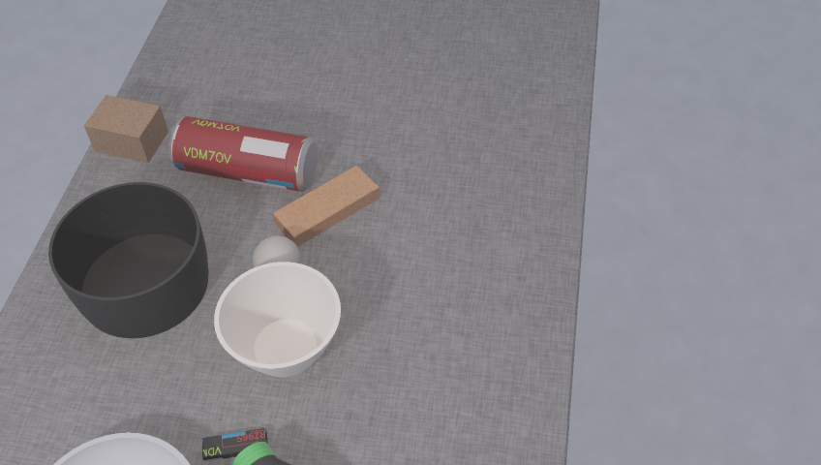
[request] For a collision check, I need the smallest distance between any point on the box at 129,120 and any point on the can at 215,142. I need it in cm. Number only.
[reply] 3.3
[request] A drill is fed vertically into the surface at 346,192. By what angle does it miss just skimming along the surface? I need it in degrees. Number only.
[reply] 90
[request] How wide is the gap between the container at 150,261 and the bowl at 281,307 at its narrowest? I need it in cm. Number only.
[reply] 3.6
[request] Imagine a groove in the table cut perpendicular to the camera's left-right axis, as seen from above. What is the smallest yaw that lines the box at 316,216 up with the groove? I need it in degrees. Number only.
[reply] 53
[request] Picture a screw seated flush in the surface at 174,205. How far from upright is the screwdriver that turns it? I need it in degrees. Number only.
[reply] 88
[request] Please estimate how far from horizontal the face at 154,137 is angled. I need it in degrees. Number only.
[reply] 90
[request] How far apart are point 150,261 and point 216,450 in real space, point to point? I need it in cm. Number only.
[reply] 20.7
